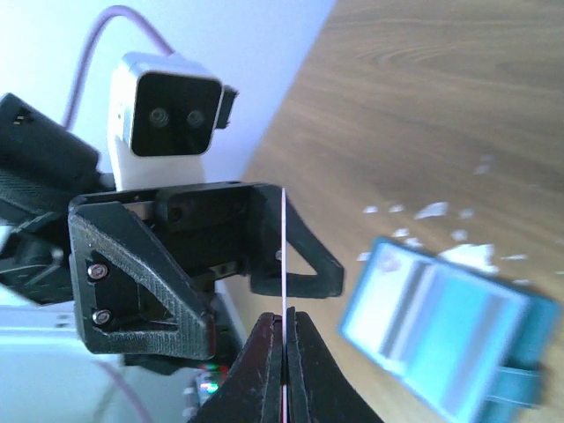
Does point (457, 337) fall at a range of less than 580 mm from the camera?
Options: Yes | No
Yes
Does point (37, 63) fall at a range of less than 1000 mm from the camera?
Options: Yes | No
Yes
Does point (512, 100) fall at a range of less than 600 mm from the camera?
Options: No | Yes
Yes
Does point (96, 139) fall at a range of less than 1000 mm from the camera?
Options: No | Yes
Yes
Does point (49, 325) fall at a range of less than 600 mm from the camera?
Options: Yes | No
Yes
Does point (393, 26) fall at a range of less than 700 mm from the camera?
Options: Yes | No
Yes
